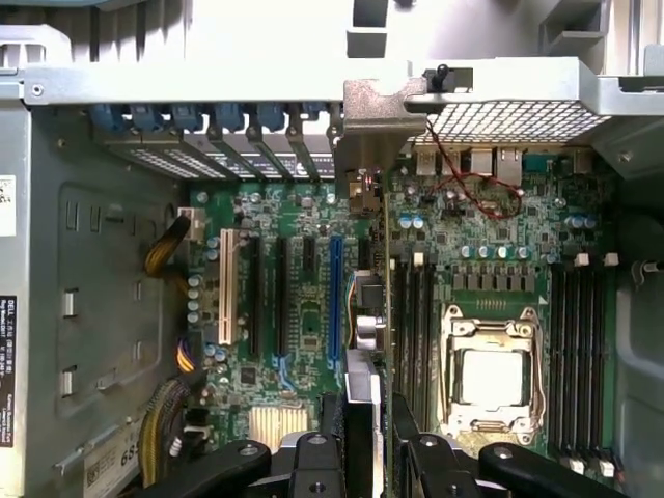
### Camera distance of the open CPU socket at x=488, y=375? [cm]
29.8

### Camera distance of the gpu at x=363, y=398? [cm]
12.2

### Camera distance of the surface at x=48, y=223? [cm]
18.3

